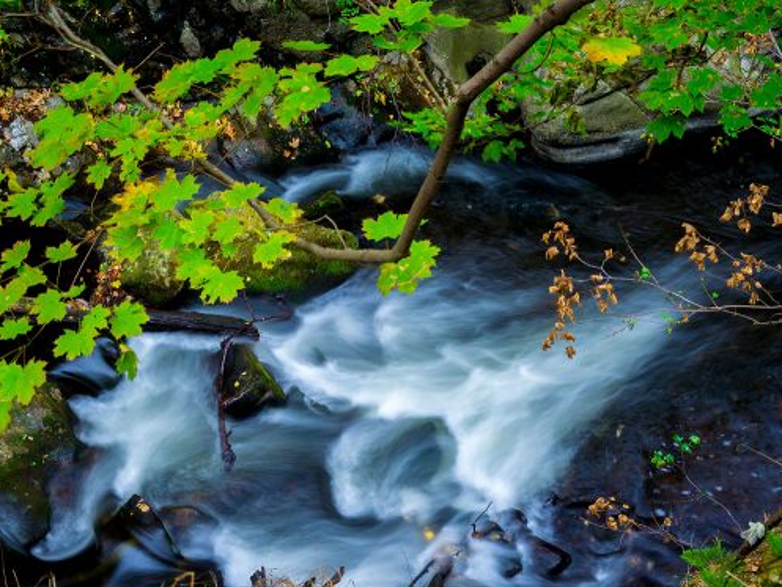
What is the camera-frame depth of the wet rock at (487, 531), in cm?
537.9
